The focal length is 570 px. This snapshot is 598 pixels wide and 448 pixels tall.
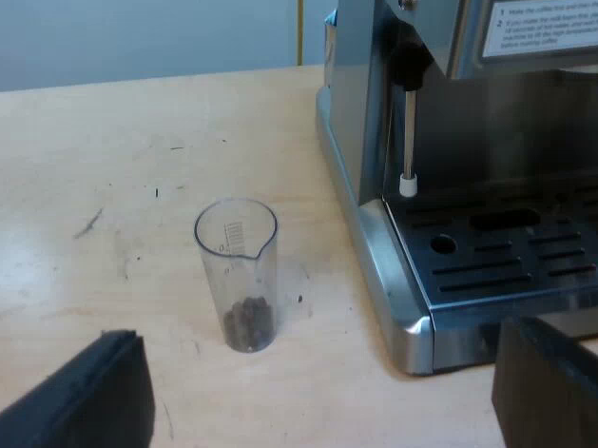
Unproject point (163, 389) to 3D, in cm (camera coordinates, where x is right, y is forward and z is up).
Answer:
(-9.5, 40.5, -11.6)

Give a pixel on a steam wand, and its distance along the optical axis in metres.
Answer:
(410, 138), 0.394 metres

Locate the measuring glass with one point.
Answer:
(238, 277)

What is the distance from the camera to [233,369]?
0.414 m

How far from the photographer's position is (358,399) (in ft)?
1.302

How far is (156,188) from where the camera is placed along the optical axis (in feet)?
1.817

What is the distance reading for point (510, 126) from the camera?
0.434 meters

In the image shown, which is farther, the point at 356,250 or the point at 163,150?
the point at 163,150

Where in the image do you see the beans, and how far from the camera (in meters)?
[248,323], 0.397 meters

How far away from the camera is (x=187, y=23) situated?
105.6 centimetres

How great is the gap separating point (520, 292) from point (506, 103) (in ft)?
0.448

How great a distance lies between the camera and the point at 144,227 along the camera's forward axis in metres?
0.517

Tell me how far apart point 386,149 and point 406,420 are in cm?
19.2

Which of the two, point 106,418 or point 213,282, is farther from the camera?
point 213,282

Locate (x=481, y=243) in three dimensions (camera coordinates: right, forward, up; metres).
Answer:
(0.134, 0.422, -0.015)

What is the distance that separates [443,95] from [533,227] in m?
0.124

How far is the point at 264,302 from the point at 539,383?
0.296 m

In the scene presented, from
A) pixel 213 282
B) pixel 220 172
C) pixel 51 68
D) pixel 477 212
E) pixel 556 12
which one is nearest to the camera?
pixel 556 12

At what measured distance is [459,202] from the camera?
0.454 meters

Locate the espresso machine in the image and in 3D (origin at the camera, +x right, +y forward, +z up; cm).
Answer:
(361, 147), at (4.7, 43.0, 5.7)

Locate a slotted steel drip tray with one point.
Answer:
[528,271]

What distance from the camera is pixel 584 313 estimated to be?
39.0 centimetres
